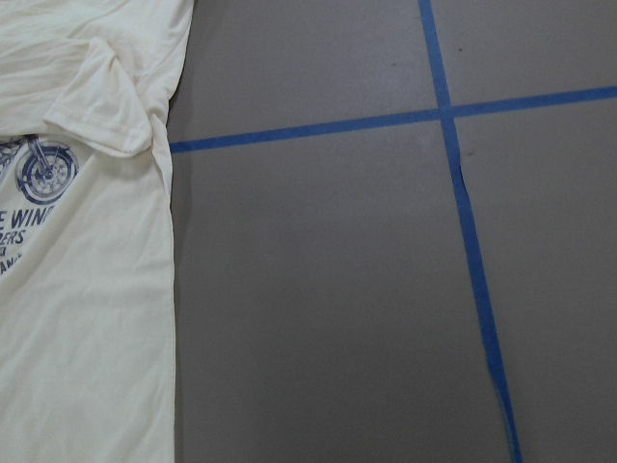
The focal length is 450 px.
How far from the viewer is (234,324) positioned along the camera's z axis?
1.023ft

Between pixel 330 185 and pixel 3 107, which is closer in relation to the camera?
pixel 330 185

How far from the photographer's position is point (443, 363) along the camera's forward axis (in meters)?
0.287

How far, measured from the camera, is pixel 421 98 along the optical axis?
0.352 meters

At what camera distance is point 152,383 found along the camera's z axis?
303 millimetres

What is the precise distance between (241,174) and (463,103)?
181mm

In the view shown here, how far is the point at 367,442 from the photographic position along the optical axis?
0.911 ft

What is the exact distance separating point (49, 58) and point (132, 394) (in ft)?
1.042

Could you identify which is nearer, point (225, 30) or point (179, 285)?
point (179, 285)

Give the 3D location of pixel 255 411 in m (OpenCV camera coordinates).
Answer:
(-0.035, 0.119, 0.292)

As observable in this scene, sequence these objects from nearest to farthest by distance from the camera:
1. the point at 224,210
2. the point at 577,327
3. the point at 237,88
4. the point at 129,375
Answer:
the point at 577,327, the point at 129,375, the point at 224,210, the point at 237,88

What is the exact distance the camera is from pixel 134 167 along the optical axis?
35.9 centimetres

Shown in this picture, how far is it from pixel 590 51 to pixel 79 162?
0.419 m

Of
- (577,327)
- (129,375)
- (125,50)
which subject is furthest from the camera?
(125,50)

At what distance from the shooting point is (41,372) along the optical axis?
1.030ft

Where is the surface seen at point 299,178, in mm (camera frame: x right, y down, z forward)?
(-8, -39, 343)

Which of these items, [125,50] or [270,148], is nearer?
[270,148]

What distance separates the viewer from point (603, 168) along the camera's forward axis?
31.6cm

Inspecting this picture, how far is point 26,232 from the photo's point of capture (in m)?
0.350

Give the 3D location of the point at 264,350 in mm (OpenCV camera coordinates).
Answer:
(-31, 82, 304)

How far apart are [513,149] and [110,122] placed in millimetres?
317

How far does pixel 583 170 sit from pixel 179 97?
32.1cm

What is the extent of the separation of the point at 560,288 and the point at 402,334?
4.25 inches
